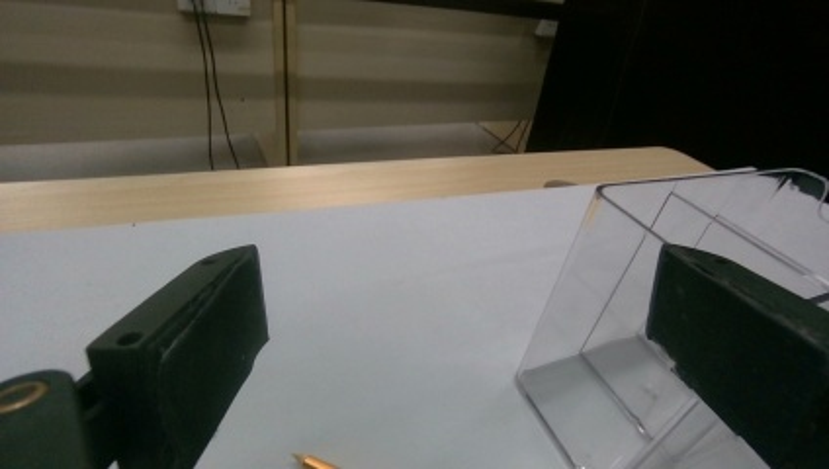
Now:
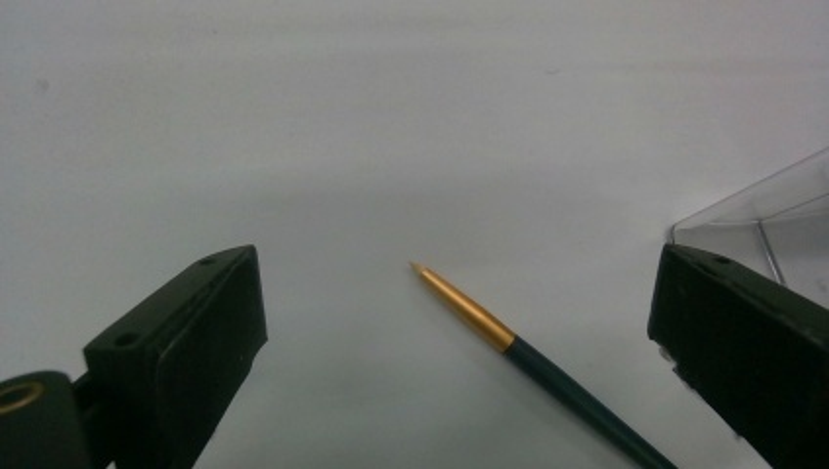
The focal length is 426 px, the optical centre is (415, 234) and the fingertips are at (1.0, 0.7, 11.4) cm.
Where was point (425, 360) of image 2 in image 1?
out of view
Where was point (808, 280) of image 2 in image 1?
[634, 389]
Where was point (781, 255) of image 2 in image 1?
[607, 375]
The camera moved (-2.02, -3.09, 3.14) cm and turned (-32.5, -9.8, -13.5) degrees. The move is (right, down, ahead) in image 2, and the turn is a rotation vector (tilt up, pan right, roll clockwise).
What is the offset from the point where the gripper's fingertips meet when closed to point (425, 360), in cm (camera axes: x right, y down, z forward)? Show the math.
Match in image 1: out of view, so can't triangulate
Estimated depth ≈ 13.1 cm
Right of the camera = (x − centre x) × depth / focal length = (425 − 415) × 13.1 / 426 = 0.3 cm
Down from the camera = (y − centre y) × depth / focal length = (360 − 234) × 13.1 / 426 = 3.9 cm
Offset = (right, down, depth) − fingertips = (0.3, 3.9, 13.1) − (1.0, 0.7, 11.4) = (-0.7, 3.2, 1.7) cm
Between the fingers? no
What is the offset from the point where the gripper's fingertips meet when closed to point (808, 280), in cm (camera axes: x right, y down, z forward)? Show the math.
Match in image 1: (634, 389)
Lens distortion: small
With the camera's turn undone = (634, 389) rotated by (32.5, 9.8, 13.5) degrees = (699, 201)
Shift in x = 699 − 808 = -109 px
Pixels from centre = 699 − 415 = 284 px
Depth = (focal length × move right − pixels from centre × move ahead) / shift = (426 × (-2.02) − 284 × 3.14) / (-109) = (-860.52 − 891.76) / (-109) = -1752.28 / (-109) = 16.1 cm
Right of the camera ≈ 15.0 cm
Down from the camera ≈ 1.8 cm
Offset = (right, down, depth) − fingertips = (15.0, 1.8, 16.1) − (1.0, 0.7, 11.4) = (14.0, 1.1, 4.7) cm
Between the fingers? no
